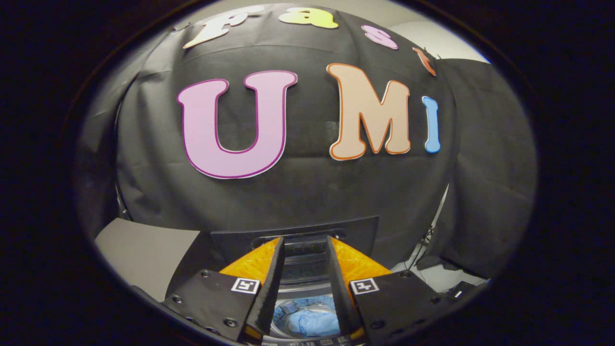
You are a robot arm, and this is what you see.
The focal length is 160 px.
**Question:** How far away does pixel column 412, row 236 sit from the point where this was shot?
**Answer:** About 66.6 cm.

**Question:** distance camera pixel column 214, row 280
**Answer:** About 5.4 cm.

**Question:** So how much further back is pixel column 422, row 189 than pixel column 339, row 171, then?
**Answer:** About 13.7 cm.

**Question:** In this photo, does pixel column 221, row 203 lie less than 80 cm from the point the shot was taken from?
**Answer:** Yes.

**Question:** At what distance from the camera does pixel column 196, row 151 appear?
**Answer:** About 31.3 cm.

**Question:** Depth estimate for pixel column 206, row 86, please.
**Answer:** About 26.0 cm.

